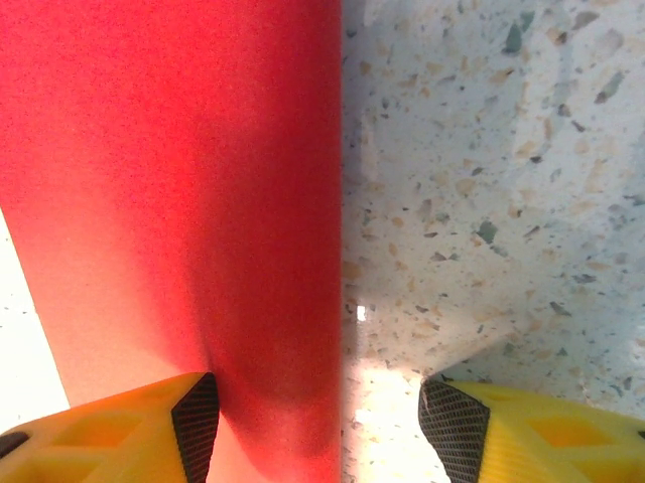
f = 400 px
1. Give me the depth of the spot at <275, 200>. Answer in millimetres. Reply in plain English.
Somewhere near 70 mm.
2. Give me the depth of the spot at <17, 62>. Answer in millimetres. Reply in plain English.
Somewhere near 78 mm.
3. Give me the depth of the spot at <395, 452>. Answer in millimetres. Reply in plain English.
Somewhere near 98 mm.
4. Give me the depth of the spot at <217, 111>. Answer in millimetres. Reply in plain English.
Somewhere near 68 mm.
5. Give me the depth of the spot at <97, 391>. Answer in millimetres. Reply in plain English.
Somewhere near 114 mm.
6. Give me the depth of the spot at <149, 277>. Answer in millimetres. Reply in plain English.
Somewhere near 91 mm.
